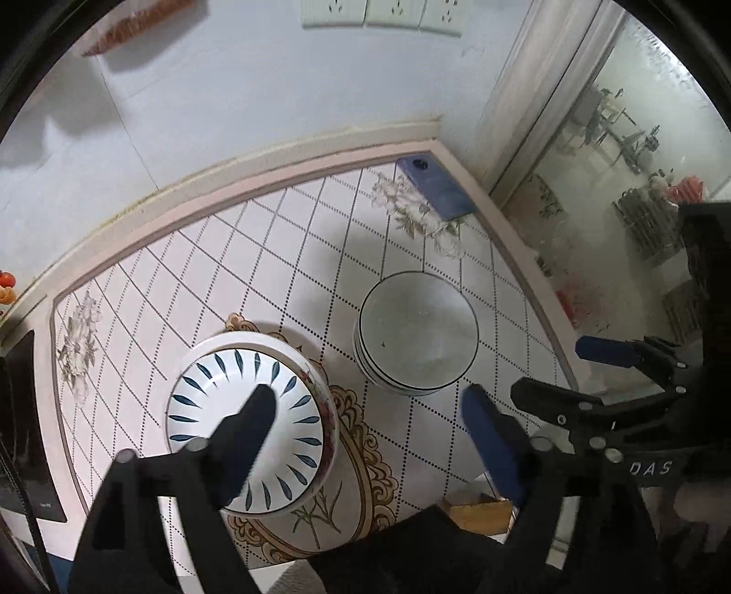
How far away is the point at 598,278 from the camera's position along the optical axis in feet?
1.373

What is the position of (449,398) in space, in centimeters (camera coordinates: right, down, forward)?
(10.2, 10.9, 32.5)

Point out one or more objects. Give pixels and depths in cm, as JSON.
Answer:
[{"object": "blue phone", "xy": [434, 188], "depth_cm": 44.2}]

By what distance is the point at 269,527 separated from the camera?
9.53 inches

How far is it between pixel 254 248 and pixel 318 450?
280mm

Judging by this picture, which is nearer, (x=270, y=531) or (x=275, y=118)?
(x=270, y=531)

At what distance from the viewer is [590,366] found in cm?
36.2

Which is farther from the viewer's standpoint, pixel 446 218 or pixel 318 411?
pixel 446 218

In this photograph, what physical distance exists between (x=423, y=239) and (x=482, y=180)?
24.5 cm

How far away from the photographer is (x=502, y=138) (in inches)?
15.81

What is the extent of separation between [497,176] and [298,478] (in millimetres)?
626

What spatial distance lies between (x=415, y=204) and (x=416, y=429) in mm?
337

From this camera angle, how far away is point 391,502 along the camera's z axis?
0.271 m

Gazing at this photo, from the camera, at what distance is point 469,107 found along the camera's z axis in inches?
16.95

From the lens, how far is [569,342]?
37.3 cm

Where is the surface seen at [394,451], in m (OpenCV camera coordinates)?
(0.032, 0.164, 0.295)

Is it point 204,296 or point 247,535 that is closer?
point 247,535

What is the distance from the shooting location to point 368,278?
37.1 centimetres
